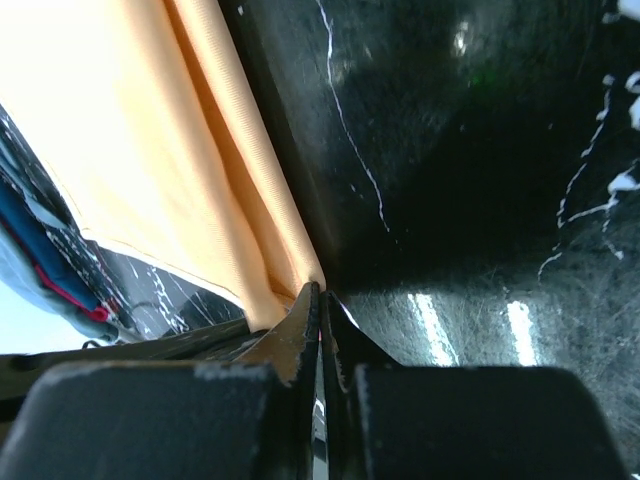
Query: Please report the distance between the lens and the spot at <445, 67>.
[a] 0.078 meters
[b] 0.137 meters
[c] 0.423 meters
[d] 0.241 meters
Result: [a] 0.078 meters
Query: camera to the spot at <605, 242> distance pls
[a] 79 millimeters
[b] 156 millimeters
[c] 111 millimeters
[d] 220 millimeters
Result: [a] 79 millimeters
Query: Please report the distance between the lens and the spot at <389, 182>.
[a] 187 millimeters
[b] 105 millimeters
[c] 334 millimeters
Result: [b] 105 millimeters
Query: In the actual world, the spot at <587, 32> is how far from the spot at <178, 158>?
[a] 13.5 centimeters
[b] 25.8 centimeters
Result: [a] 13.5 centimeters
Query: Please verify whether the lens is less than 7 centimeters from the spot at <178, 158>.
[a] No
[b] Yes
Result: [a] No
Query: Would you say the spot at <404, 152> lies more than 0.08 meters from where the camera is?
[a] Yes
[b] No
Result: [a] Yes
